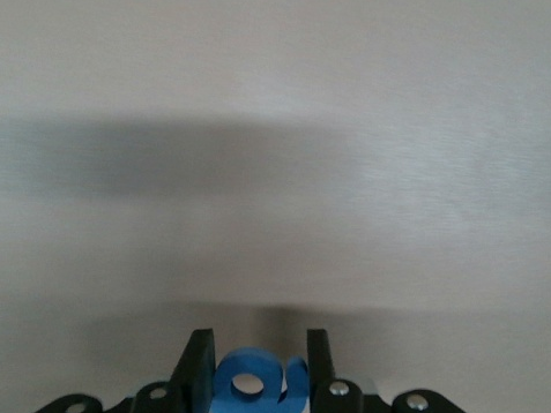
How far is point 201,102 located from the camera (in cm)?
17.2

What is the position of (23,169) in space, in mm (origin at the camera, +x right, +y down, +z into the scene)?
(-99, -15, 177)

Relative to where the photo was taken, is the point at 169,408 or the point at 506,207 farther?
the point at 506,207

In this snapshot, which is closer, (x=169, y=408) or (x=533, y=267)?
(x=169, y=408)

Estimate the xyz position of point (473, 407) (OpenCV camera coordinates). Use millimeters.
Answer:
(80, 81, 180)

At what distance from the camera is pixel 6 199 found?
0.179 meters

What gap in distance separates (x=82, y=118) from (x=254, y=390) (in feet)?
0.412

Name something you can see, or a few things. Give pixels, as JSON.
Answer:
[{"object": "blue letter", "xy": [252, 389]}]

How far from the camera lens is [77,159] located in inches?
6.94

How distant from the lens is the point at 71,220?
17.9 cm

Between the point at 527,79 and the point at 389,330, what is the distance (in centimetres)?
11.2

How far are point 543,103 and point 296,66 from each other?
97mm

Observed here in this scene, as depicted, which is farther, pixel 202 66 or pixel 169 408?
pixel 202 66

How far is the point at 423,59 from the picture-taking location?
168 millimetres

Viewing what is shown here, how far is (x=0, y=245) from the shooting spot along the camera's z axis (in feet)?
0.593

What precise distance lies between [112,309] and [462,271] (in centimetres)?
14.0

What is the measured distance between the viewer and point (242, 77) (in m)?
0.171

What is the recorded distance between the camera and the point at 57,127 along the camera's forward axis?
6.90 inches
